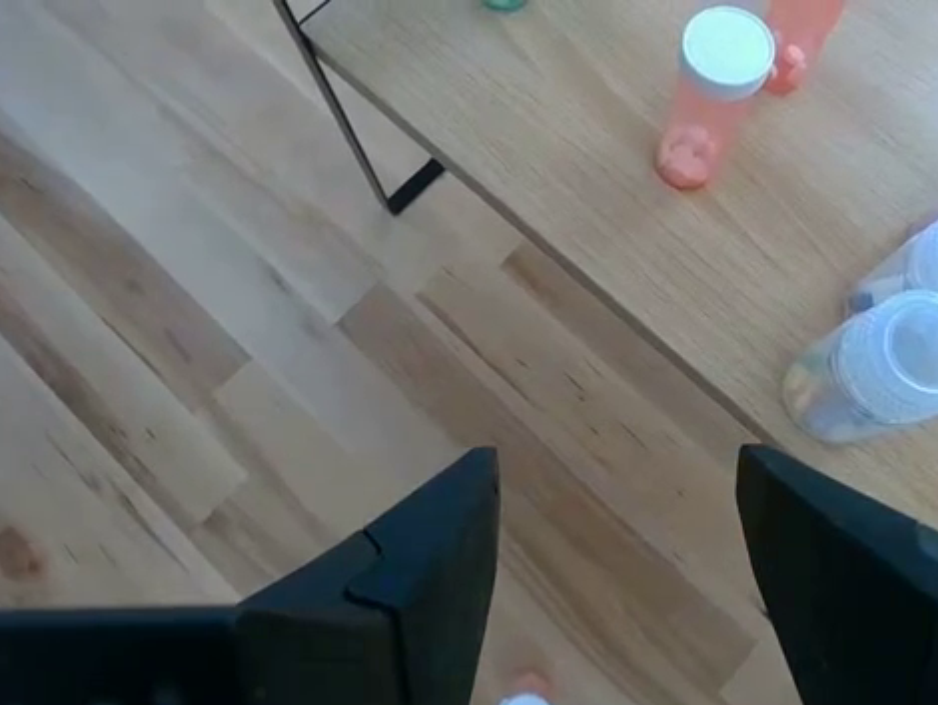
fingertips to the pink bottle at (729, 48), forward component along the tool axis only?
About 10.1 cm along the axis.

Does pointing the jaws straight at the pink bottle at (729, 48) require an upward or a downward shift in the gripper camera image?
Up, toward the pink bottle at (729, 48).

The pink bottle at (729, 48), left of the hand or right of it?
Hmm, right.

